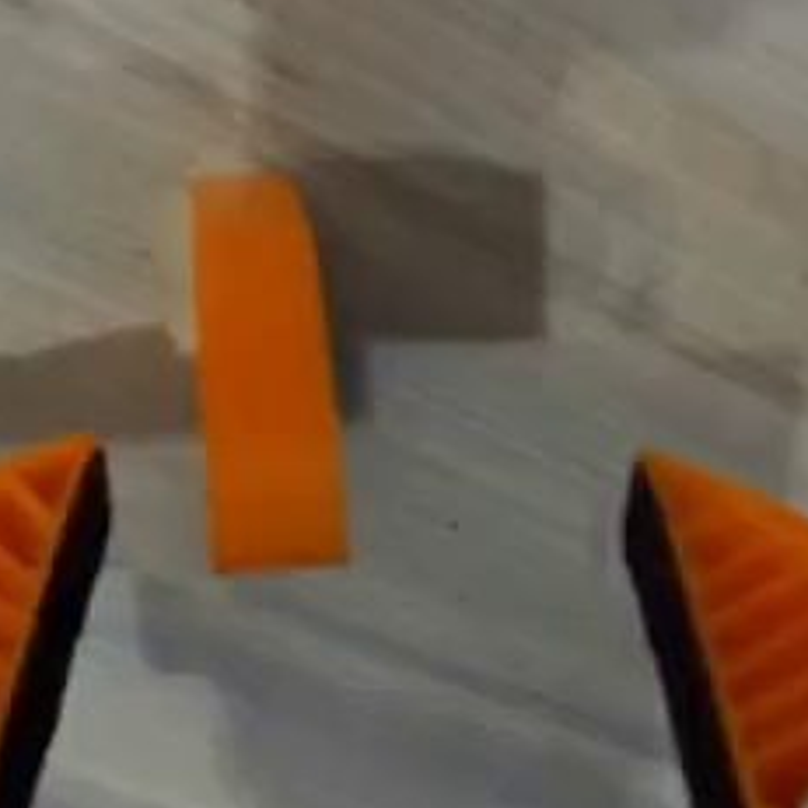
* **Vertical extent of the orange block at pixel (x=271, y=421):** 3.4in.
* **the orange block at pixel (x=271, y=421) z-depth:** 7.1in.
